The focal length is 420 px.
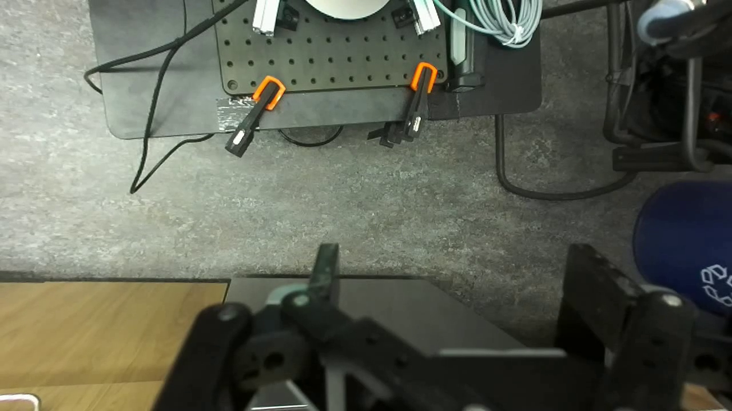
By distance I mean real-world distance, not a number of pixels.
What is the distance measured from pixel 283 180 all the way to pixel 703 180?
1.63 meters

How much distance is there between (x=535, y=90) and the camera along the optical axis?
0.66 meters

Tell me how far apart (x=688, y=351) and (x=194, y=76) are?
0.55 metres

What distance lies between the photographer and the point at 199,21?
0.51m

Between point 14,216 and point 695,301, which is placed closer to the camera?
point 14,216

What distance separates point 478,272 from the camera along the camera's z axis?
153.2 centimetres

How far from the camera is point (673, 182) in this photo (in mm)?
1693

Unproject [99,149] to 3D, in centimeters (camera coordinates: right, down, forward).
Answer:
(-75.4, -15.8, 117.9)

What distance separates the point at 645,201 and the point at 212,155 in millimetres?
1648

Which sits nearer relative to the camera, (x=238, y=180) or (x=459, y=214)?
(x=238, y=180)

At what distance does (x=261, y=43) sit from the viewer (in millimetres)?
520

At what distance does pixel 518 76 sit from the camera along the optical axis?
64.9cm

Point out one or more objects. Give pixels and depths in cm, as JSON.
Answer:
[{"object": "grey floor", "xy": [372, 200], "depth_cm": 139.4}]

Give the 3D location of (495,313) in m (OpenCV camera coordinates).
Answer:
(0.478, 0.402, 1.569)

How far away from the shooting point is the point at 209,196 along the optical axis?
1.26 meters

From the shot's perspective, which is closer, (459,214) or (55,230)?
(55,230)

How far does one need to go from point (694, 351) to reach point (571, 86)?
1.66 metres

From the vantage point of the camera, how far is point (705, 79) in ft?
3.44
